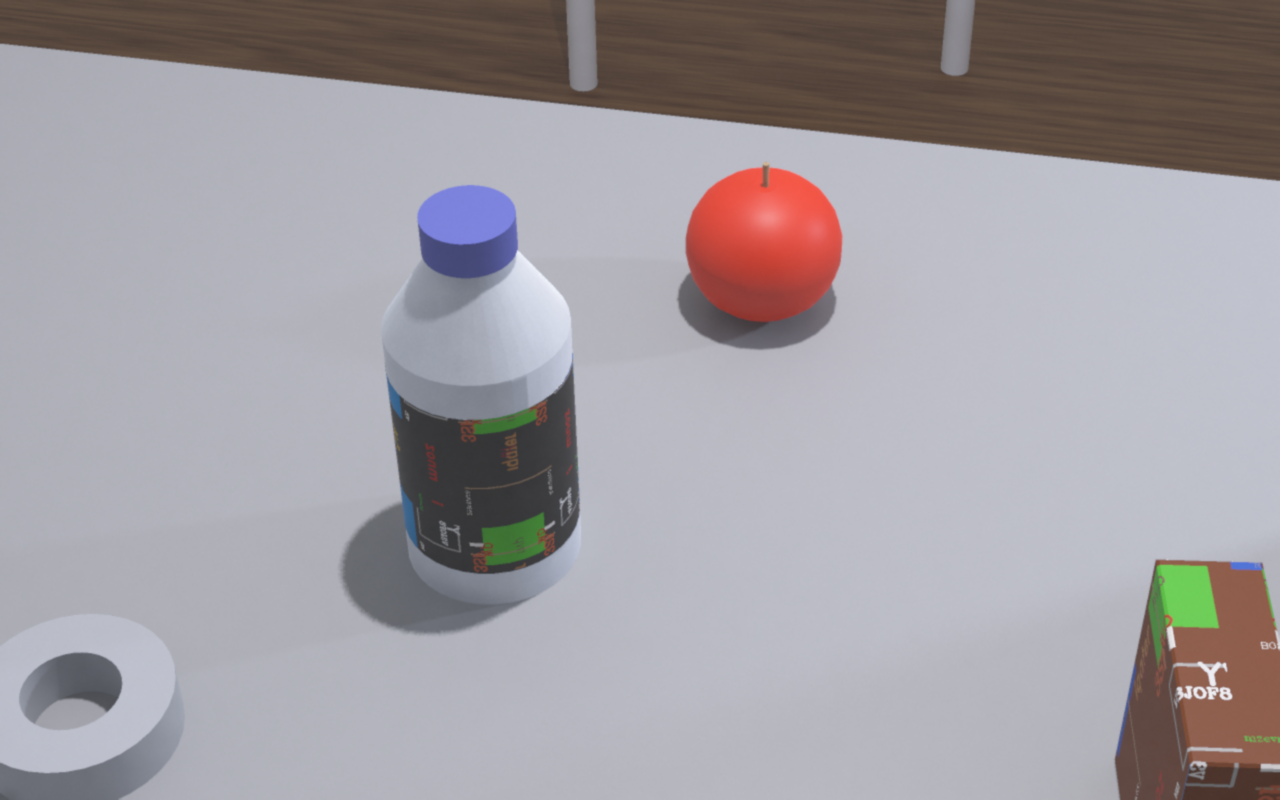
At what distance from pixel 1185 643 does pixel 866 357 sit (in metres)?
0.254

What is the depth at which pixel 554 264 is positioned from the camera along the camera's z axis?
865mm

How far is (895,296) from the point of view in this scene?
2.778ft

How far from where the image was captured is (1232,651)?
0.586 m

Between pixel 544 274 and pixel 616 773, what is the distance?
0.253 meters

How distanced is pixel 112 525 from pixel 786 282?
0.260m

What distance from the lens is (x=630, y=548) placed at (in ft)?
2.447

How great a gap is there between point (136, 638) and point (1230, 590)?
340 mm

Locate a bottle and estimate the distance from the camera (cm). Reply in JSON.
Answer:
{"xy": [482, 406], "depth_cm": 66.8}

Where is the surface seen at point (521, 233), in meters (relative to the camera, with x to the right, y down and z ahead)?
(-0.048, -0.068, 0.881)

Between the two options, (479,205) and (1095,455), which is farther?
(1095,455)

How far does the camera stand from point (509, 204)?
2.162 ft

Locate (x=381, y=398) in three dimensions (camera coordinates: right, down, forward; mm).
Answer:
(-97, -1, 806)

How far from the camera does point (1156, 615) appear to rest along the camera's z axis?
0.610 meters

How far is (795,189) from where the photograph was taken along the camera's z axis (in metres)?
0.810

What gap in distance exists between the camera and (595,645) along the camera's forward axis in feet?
2.338

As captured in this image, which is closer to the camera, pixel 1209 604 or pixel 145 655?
pixel 1209 604

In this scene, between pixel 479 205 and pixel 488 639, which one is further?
pixel 488 639
